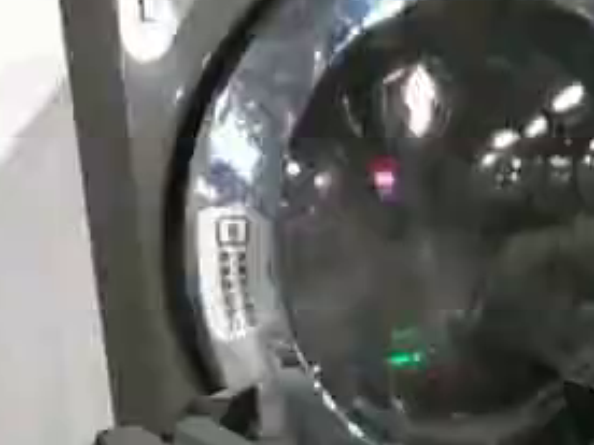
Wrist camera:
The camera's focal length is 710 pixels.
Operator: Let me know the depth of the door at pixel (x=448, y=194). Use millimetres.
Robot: approx. 669 mm
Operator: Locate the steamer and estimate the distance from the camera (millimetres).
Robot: I'd need a view that shows the steamer, and this one doesn't.
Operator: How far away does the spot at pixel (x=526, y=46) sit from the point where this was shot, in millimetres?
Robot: approx. 645 mm
